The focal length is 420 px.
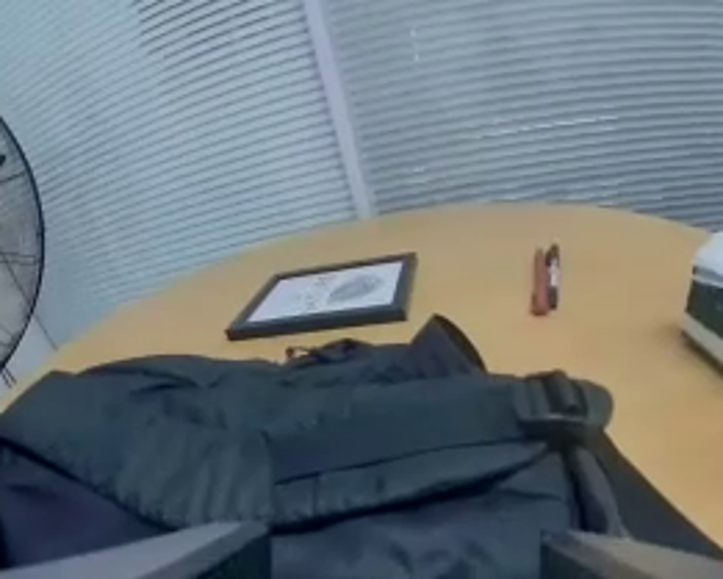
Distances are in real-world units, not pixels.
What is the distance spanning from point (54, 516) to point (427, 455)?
0.243 m

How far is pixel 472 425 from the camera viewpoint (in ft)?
0.541

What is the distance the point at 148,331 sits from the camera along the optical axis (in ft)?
1.852

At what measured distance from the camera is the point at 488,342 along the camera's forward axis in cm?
33.7

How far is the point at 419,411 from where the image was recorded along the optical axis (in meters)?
0.180

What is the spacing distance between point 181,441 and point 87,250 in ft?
3.295

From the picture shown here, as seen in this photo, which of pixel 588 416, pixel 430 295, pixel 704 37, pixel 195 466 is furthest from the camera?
pixel 704 37

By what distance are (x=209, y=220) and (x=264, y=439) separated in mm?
815

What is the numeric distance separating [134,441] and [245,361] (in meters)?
0.105

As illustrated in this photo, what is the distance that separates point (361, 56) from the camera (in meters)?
0.747

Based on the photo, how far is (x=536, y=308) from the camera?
360 mm

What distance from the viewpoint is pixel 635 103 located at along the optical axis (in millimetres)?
693

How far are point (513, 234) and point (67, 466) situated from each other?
554mm

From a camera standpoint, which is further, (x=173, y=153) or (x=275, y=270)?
(x=173, y=153)

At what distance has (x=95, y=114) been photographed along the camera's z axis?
856 mm

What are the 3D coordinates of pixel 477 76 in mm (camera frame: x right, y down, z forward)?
(211, -404, 730)

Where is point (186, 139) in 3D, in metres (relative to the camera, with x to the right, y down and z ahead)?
(-0.376, -0.324, 0.861)

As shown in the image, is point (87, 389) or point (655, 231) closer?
point (87, 389)

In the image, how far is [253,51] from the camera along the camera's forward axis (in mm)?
768

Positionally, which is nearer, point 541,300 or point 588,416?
point 588,416

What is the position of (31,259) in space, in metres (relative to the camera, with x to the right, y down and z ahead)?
(-0.746, -0.081, 0.831)

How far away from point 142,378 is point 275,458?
0.591 feet

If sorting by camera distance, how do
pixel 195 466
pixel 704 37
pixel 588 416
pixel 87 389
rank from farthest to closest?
pixel 704 37
pixel 87 389
pixel 195 466
pixel 588 416
